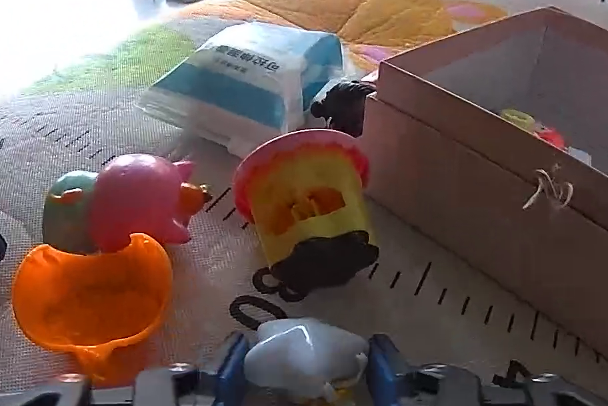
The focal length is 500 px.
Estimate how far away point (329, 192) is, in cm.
17.8
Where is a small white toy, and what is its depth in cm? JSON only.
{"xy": [303, 360], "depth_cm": 12.5}
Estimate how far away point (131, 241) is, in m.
0.184
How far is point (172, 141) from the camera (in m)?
0.268
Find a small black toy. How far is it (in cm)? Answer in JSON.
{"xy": [343, 102], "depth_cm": 26.0}
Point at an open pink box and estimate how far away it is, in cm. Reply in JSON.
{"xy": [599, 209], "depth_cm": 14.7}
